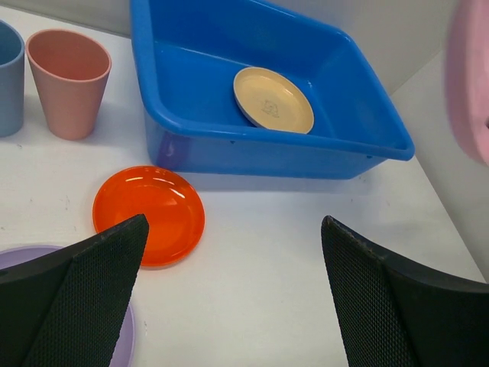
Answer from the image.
Report the depth value at the orange plate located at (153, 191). Use cm. Answer in a sentence.
=> Along the camera's viewing axis, the orange plate is 44 cm out.
How far away from the viewer does the blue cup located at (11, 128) sit (cm)? Answer in a sentence.
=> The camera sees the blue cup at a depth of 38 cm.
If I wanted my jaws lined up with the orange plate, how far would I slide sideways (cm)? Answer in a sentence.
=> Measured sideways from the fingers, the position of the orange plate is 13 cm left.
Left of the end effector or right of it, where's the blue cup? Answer in a sentence.
=> Compared with the jaws, the blue cup is off to the left.
